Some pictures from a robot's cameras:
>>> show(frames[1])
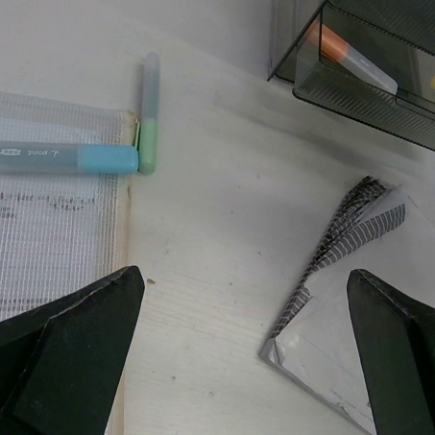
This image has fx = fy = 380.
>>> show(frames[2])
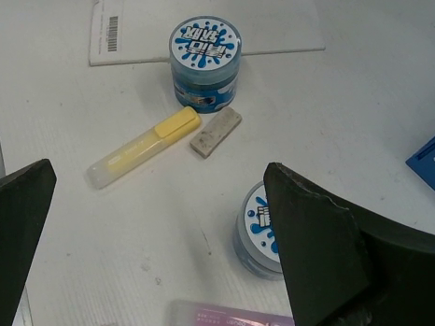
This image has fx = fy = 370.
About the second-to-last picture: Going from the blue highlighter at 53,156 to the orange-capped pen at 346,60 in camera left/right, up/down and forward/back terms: 24.8 cm to the right, 12.1 cm up and 10.1 cm forward.
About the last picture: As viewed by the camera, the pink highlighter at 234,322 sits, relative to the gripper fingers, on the right.
